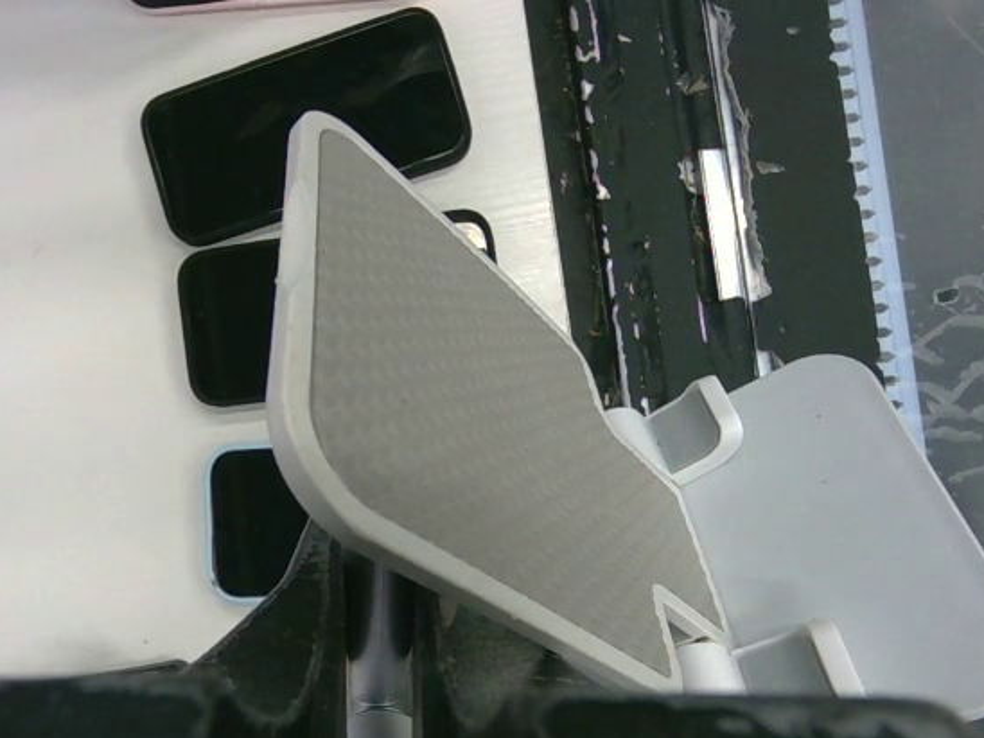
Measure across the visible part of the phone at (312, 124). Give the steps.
Physical size ~ 15.2 cm
Edges: (155, 177), (456, 77)
Apparent size = sqrt((456 - 155)**2 + (177 - 77)**2) = 317 px
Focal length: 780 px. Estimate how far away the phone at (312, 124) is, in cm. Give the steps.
Distance from the camera = focal length * physical size / apparent size = 780 * 15.2 / 317 = 37.4 cm
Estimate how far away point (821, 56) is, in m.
0.346
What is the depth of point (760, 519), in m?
0.128
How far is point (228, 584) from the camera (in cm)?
36.7
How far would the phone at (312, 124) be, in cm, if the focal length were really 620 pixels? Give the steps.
Distance from the camera = focal length * physical size / apparent size = 620 * 15.2 / 317 = 29.7 cm
